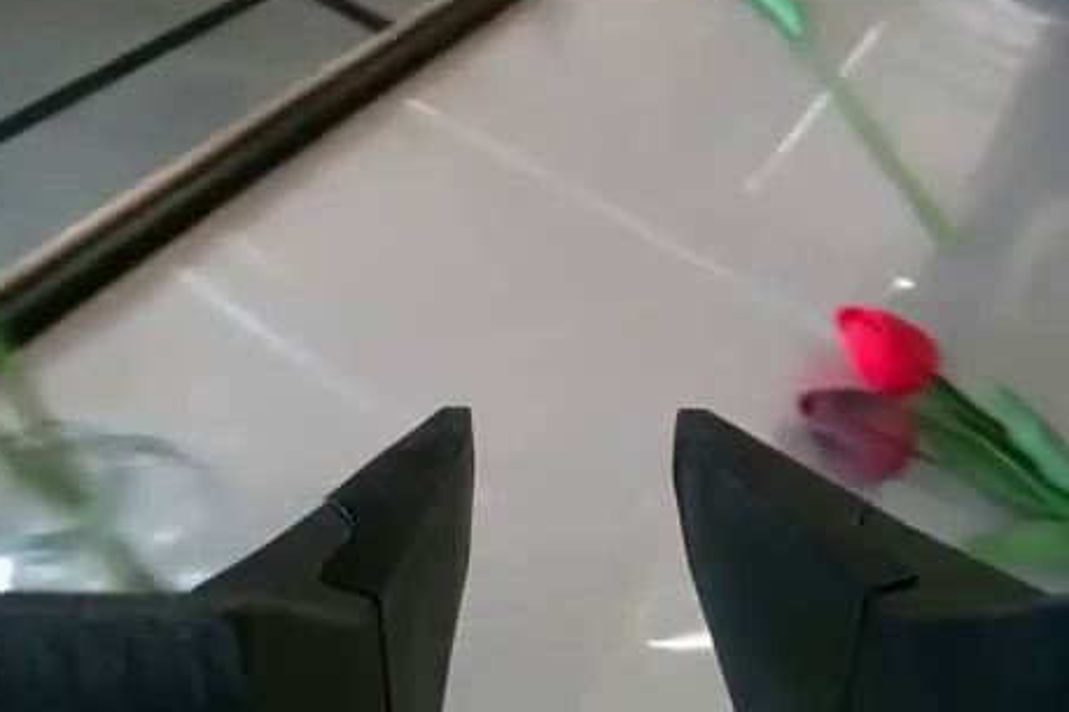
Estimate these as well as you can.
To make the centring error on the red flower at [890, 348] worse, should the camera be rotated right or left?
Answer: left
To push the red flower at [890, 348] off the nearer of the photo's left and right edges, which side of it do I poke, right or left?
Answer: left
